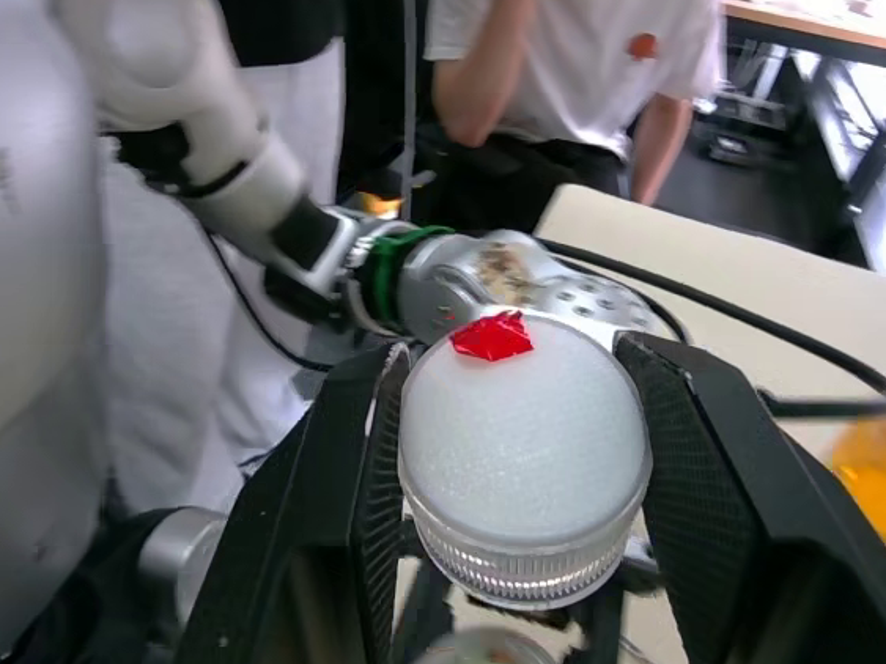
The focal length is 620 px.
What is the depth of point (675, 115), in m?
1.018
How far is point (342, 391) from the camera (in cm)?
7.9
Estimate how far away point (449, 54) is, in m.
0.944
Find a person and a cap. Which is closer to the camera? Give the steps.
Person: pixel (573, 21), depth ≈ 91.0 cm
Cap: pixel (523, 453), depth ≈ 8.5 cm
Comparison: 8.5 < 91.0
Closer: cap
